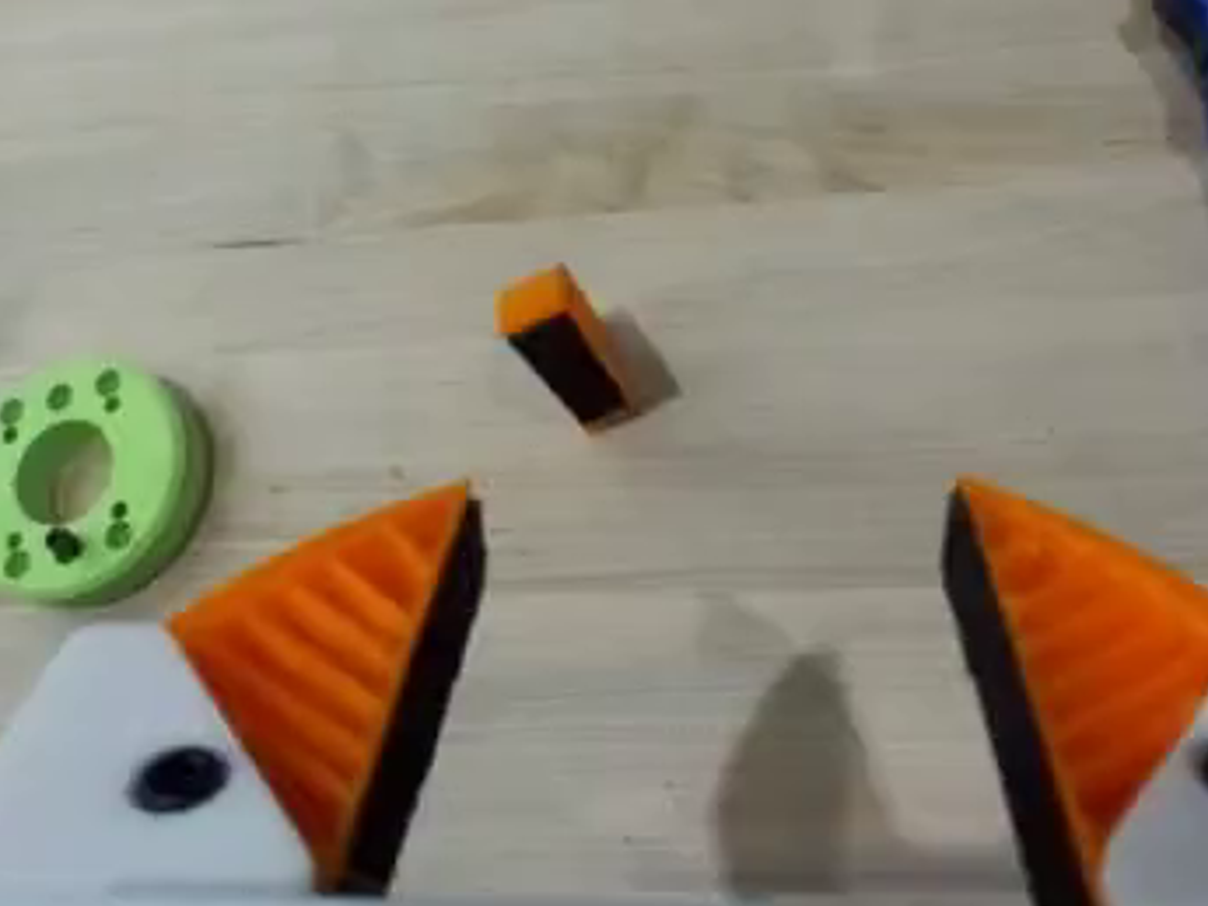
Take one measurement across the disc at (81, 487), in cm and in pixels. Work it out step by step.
Real span ≈ 8.7 cm
Edges: (38, 603), (128, 364)
Span in the image = √((128 - 38)² + (603 - 364)²) = 255 px
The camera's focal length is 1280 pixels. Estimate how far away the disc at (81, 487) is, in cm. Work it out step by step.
Distance from the camera = focal length · real span / span in the image = 1280 · 8.7 / 255 = 43.7 cm
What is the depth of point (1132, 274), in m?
0.409
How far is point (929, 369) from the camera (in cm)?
41.3
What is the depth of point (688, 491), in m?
0.416
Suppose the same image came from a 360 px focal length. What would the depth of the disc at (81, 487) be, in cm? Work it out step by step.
Distance from the camera = focal length · real span / span in the image = 360 · 8.7 / 255 = 12.3 cm
